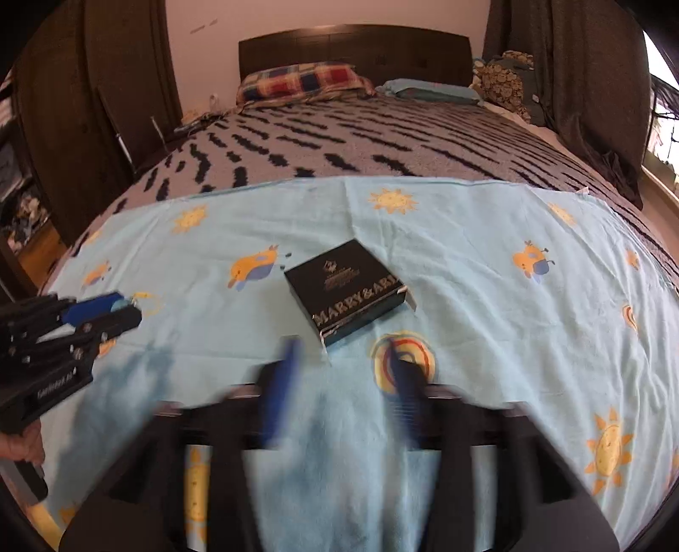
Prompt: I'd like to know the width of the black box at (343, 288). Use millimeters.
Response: ~69 mm

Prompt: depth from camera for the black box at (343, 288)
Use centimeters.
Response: ~18.9 cm

